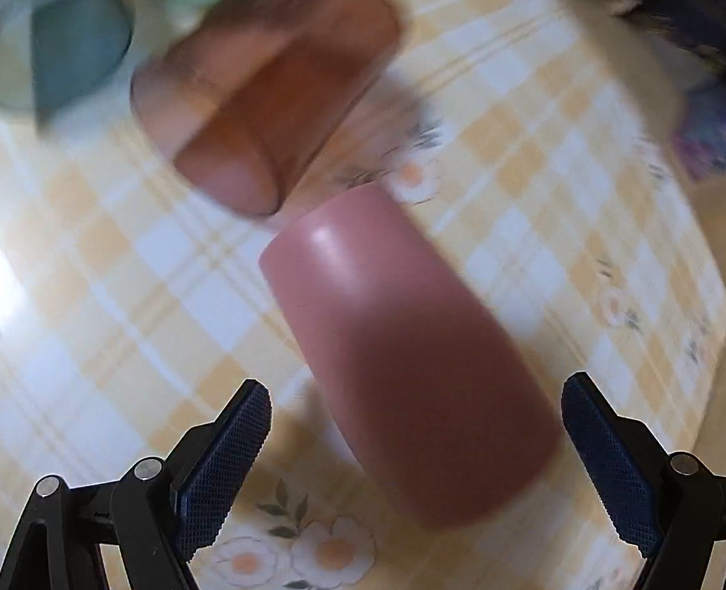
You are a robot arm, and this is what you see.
- How far into the scene is the spot at <569, 481>, counting from the camera?
- Roughly 20.9 centimeters
- Next, the distance between the spot at <159, 474> and the spot at <354, 570>.
- Roughly 13.1 centimeters
- Which is the more distant of the spot at <354, 570> and the spot at <159, 474>?
- The spot at <354, 570>
- Which is the far one, the spot at <94, 202> or the spot at <464, 428>?
- The spot at <94, 202>
- Tell me the distance between the camera and the spot at <125, 406>.
- Roughly 13.8 centimeters
- how far is it the spot at <464, 428> to the spot at <94, 202>
- Roughly 16.8 centimeters
- Tell me the distance between the camera and the spot at <509, 434>.
- Roughly 11.7 centimeters
